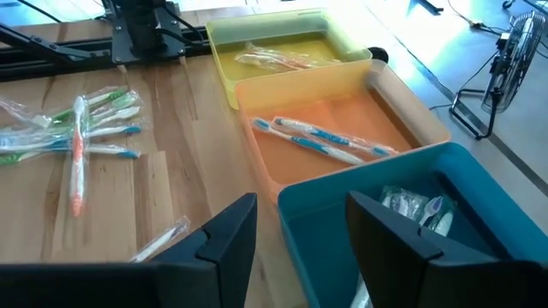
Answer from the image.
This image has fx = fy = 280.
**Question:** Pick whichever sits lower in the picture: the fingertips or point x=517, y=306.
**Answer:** point x=517, y=306

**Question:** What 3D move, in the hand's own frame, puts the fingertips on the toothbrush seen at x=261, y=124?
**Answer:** left by 3.8 cm, down by 5.0 cm and forward by 31.2 cm

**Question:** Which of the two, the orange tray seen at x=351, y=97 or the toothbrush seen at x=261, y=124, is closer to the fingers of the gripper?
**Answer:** toothbrush

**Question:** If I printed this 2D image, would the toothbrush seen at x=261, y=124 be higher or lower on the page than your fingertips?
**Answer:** higher

